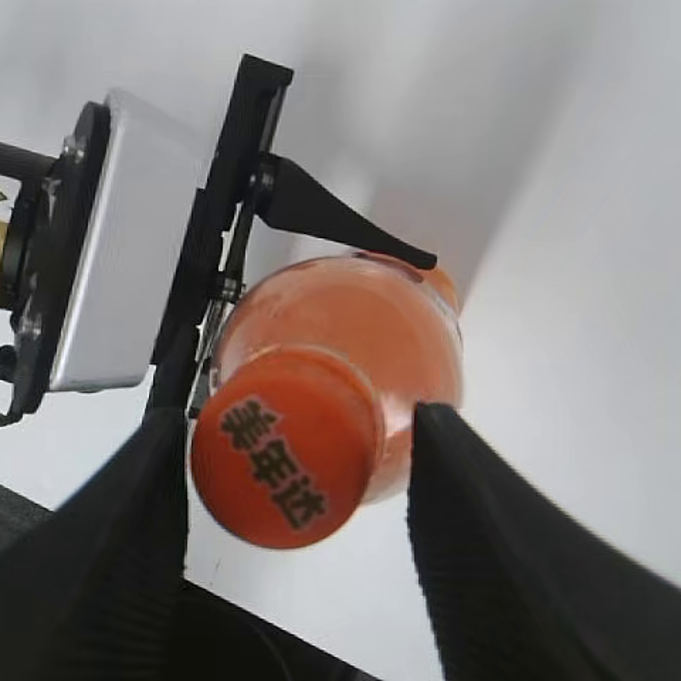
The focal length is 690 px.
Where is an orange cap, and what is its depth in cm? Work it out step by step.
Location: (285, 439)
Endpoints: (217, 519), (360, 377)
Span in pixels = √((360 − 217)² + (519 − 377)²) = 202 px
Physical span ≈ 3.3 cm
Distance from the camera = focal length × physical span ÷ span in pixels = 690 × 3.3 ÷ 202 = 11.3 cm
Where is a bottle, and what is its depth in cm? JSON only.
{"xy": [327, 355], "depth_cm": 11.8}
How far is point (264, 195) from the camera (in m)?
0.24
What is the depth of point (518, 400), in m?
0.33
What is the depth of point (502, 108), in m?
0.32
